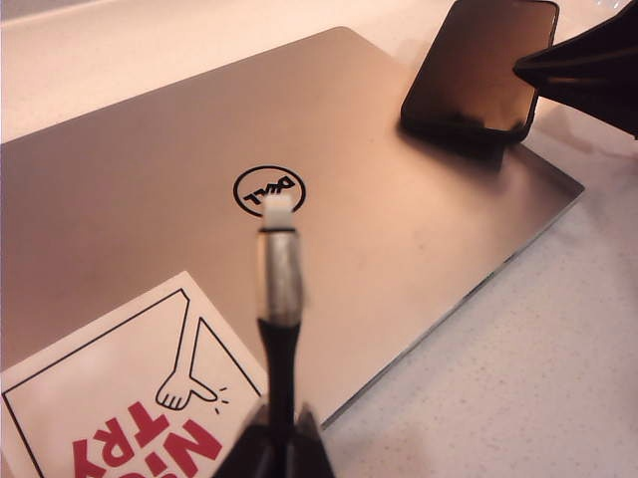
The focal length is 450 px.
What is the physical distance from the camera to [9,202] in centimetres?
22.8

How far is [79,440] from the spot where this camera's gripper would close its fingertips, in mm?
115

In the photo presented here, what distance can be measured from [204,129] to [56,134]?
0.082 metres

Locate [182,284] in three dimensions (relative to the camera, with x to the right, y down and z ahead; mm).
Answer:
(-67, 21, 211)

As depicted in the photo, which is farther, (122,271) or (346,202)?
(346,202)

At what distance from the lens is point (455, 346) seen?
9.15 inches

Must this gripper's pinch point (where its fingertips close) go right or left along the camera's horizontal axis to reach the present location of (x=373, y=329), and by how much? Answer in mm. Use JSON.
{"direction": "right", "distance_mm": 30}

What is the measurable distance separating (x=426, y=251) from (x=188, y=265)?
0.121m

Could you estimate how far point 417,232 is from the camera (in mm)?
247

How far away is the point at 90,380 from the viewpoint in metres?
0.181

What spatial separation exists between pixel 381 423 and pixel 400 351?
34 millimetres

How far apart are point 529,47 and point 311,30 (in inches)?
7.18

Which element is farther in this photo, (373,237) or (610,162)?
(610,162)

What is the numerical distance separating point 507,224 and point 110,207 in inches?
8.48

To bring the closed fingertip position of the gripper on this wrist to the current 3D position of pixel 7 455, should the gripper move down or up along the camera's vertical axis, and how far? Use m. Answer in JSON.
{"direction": "down", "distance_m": 0.040}

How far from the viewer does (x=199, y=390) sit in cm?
18.3

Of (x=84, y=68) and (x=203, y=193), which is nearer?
(x=203, y=193)

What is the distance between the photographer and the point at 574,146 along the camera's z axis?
1.125 ft

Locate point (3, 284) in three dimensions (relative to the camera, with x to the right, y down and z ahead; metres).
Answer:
(-0.144, 0.020, 0.201)

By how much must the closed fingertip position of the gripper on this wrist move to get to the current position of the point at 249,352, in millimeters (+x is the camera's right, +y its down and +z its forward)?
(-24, 10, 100)

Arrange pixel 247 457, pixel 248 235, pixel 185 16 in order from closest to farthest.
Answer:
pixel 247 457
pixel 248 235
pixel 185 16

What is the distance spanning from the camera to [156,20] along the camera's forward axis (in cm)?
38.3

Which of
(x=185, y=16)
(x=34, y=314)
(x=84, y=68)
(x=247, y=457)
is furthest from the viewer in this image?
(x=185, y=16)

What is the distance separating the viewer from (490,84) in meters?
0.303

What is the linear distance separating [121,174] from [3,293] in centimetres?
8.2

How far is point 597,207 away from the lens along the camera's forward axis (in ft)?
1.003

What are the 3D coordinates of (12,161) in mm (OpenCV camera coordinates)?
(-169, -42, 244)
